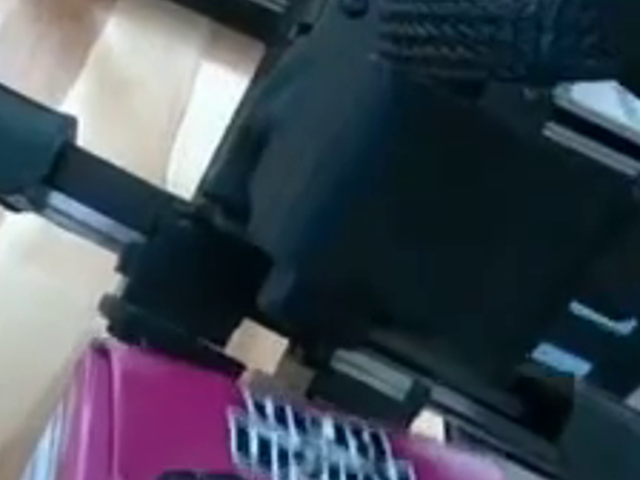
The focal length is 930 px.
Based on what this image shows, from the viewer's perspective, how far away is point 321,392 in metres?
0.20

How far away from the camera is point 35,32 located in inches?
17.81

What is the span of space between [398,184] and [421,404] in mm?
72

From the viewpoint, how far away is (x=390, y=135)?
14.9cm

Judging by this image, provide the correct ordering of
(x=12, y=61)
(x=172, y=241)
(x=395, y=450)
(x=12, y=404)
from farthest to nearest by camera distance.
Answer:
1. (x=12, y=61)
2. (x=12, y=404)
3. (x=172, y=241)
4. (x=395, y=450)

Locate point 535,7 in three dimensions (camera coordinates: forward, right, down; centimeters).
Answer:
(14.7, 3.0, -3.3)

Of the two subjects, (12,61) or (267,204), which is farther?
(12,61)

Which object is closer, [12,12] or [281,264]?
[281,264]

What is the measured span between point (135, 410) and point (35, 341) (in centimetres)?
18.7

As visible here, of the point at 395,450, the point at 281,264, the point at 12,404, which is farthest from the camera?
the point at 12,404

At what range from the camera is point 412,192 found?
0.495ft

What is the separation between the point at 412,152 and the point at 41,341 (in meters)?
0.19

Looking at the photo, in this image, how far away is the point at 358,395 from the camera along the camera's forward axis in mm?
202

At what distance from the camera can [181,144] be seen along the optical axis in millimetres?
437

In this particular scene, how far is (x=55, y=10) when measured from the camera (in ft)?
1.57

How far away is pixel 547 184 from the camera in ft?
0.49

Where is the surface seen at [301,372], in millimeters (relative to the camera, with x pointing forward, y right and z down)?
(201, -4, 29)

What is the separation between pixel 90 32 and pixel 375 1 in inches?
12.36

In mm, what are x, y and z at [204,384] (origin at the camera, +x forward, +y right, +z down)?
(131, -16, 21)

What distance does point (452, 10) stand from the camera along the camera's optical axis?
0.509 feet

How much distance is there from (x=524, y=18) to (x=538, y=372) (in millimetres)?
90

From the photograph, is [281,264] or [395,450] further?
[281,264]

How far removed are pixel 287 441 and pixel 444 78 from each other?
0.06 meters
